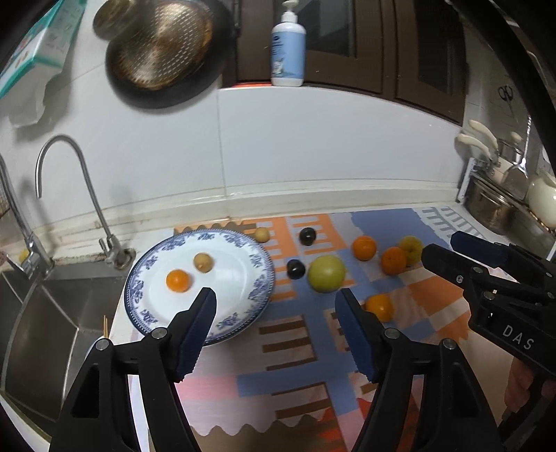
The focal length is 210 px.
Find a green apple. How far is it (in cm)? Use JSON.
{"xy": [327, 273], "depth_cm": 25.0}
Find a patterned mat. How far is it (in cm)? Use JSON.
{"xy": [295, 379], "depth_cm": 17.7}
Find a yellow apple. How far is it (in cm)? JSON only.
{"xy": [412, 249], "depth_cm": 27.9}
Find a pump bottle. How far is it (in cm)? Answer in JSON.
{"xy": [288, 52], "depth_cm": 26.2}
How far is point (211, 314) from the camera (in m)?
0.102
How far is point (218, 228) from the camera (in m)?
0.375
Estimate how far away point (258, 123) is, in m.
0.329
